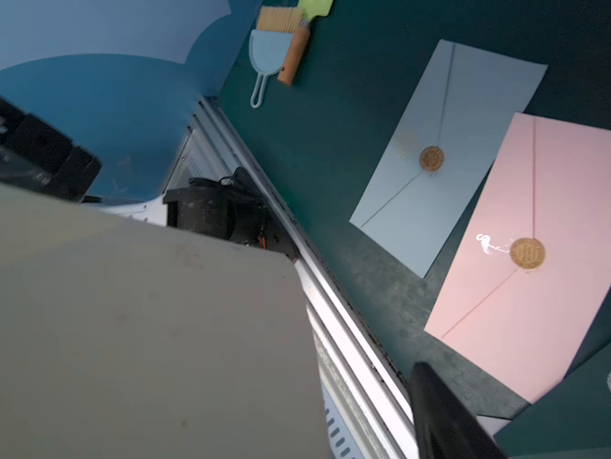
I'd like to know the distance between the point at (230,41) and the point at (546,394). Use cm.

~67.9 cm

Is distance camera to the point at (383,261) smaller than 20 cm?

no

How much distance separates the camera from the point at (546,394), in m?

~0.266 m

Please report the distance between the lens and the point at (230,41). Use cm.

~59.6 cm

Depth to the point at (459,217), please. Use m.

~0.315 m

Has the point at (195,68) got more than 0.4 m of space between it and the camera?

yes

